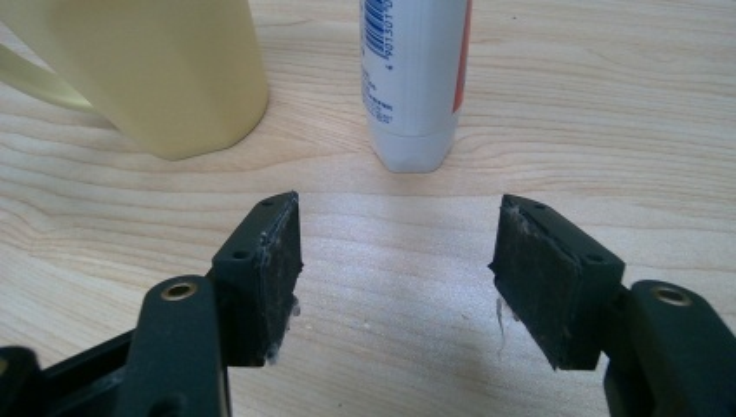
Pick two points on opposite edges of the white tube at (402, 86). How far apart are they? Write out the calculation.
True size ≈ 3.5 cm
Endpoints: (361, 86), (464, 86)
Apparent size = 464 − 361 = 103 px
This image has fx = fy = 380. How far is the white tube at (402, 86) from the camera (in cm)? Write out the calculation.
Distance from the camera = focal length × true size / apparent size = 380 × 3.5 / 103 = 12.9 cm
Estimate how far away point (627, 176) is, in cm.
15.3
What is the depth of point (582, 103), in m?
0.176
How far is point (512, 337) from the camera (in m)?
0.125
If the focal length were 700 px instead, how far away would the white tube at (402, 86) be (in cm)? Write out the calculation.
Distance from the camera = focal length × true size / apparent size = 700 × 3.5 / 103 = 23.8 cm
